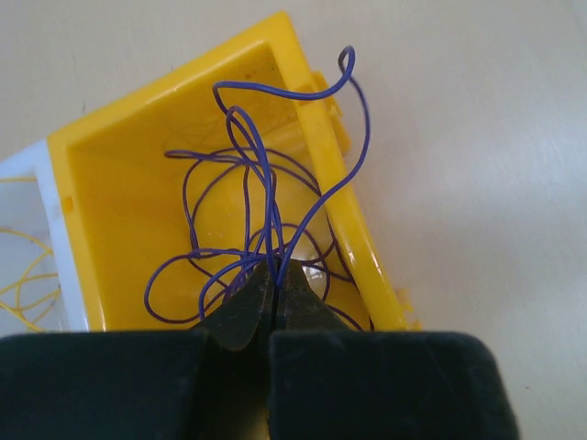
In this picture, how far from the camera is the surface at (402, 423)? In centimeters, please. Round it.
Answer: approximately 3 cm
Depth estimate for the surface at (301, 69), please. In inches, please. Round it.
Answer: approximately 5 in
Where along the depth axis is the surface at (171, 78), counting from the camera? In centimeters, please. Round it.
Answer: approximately 14 cm
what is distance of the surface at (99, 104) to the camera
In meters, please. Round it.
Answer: approximately 0.25 m
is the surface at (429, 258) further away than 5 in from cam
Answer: yes
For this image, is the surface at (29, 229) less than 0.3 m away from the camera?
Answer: yes
